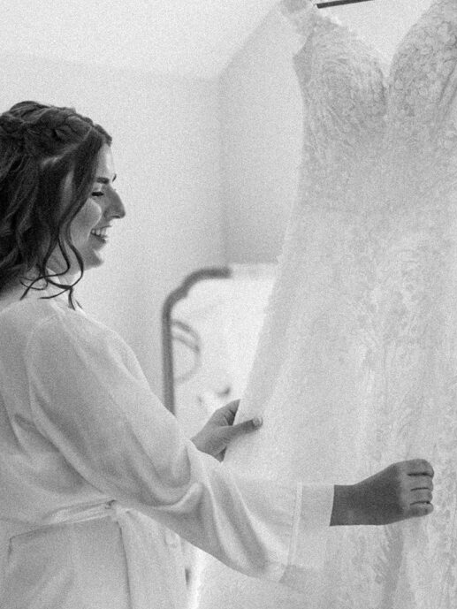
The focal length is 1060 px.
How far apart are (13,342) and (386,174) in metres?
0.61

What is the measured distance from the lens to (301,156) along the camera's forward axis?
1.65m

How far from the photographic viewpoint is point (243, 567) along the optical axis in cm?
128

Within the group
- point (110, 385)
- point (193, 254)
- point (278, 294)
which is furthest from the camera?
point (193, 254)

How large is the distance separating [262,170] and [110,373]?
6.87ft

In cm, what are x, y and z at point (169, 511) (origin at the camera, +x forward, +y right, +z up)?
(126, -7, -25)

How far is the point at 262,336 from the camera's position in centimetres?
162

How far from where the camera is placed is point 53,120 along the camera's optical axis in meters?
1.34

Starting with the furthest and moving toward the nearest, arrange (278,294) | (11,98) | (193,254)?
(193,254) > (11,98) > (278,294)

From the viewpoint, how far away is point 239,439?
63.9 inches

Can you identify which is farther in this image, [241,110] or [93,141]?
[241,110]

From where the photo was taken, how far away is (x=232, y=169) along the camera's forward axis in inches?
132

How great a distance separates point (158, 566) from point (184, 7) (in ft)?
6.49

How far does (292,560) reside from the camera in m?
1.28

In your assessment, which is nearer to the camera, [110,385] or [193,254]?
[110,385]

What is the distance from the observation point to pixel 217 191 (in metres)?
3.37

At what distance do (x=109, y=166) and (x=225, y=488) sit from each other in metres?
0.44

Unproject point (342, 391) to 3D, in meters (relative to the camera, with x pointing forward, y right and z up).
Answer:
(1.54, 0.17, -0.13)

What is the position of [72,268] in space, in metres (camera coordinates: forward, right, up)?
(1.37, -0.20, 0.05)

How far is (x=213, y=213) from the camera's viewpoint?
3361 millimetres

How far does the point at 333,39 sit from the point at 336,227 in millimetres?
290

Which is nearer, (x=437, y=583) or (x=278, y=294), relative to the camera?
(x=437, y=583)

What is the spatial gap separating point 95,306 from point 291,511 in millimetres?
1736
